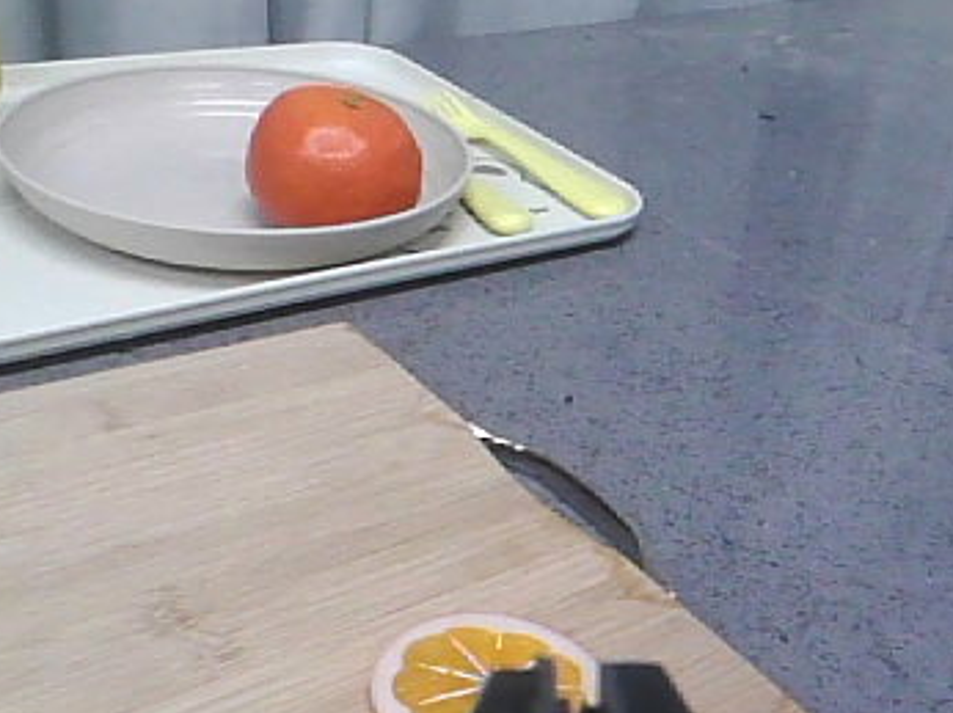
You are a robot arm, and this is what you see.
Query: How far off is the orange at (x=337, y=158) from the plate at (x=128, y=158)?
Result: As the crow flies, the plate at (x=128, y=158) to the orange at (x=337, y=158) is 5.8 inches.
Query: What gripper opening do I need for the orange at (x=337, y=158)?
Result: The physical width of the orange at (x=337, y=158) comes out to 2.7 inches.
